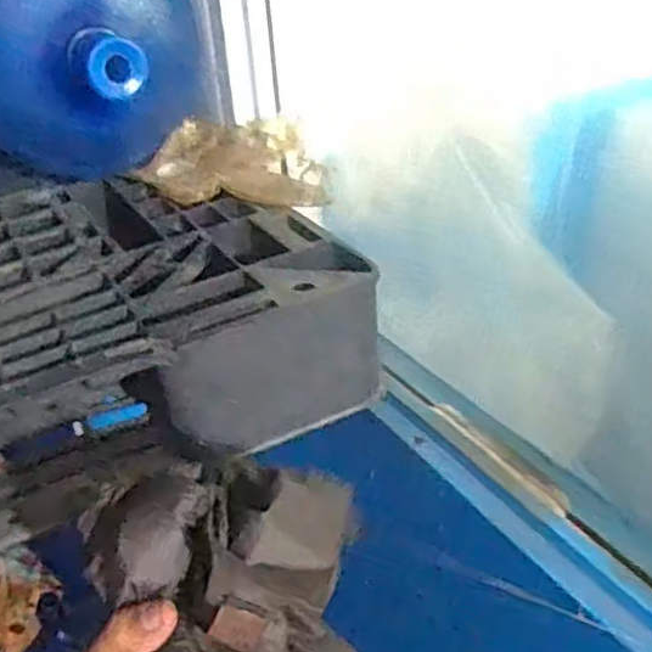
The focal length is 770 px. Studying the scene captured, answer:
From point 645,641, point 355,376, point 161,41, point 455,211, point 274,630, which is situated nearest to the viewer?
point 274,630

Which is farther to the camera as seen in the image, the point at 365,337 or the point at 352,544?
the point at 352,544

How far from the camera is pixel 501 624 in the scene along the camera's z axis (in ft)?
4.53

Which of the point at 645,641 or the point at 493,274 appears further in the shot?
the point at 493,274

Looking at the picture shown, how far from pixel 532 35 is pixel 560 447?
801 mm

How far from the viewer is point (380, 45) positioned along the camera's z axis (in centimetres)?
132.2

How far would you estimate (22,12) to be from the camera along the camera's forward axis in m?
0.77

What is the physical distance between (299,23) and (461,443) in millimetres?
767

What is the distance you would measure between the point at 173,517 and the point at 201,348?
193mm

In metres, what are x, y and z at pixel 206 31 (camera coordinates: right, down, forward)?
(-0.130, -0.317, 0.833)

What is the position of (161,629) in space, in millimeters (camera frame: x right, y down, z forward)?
(-83, 153, 376)

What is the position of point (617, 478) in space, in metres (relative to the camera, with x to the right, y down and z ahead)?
(0.581, 0.307, 1.549)

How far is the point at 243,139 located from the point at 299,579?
0.55 m

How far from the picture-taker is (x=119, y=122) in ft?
2.83

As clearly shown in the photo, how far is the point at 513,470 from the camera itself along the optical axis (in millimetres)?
679

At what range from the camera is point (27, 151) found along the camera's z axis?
0.85 meters

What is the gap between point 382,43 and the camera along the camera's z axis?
1322mm

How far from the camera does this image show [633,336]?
5.079 ft

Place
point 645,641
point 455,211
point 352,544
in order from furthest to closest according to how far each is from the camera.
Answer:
1. point 352,544
2. point 455,211
3. point 645,641

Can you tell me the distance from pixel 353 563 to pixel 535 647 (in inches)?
16.44

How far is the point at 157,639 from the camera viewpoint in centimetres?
37.7

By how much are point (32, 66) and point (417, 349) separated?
79.0 cm

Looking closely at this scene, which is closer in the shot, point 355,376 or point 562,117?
point 355,376
